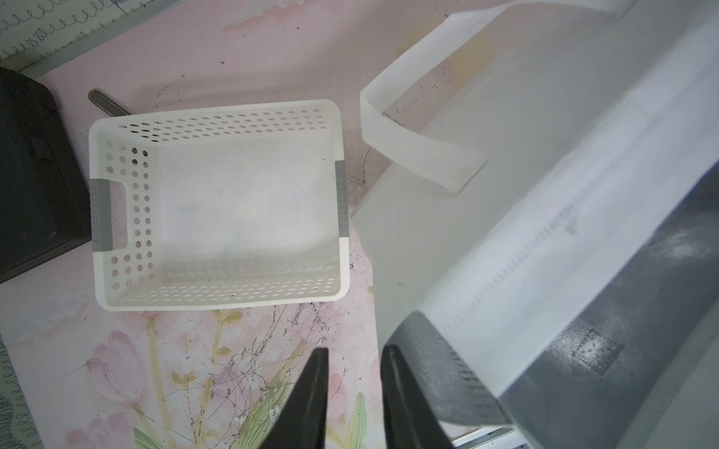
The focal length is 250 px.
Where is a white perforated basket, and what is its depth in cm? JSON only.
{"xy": [233, 208], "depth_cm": 36.8}
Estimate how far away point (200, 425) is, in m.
0.37
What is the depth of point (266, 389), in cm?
36.6
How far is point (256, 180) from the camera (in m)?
0.37
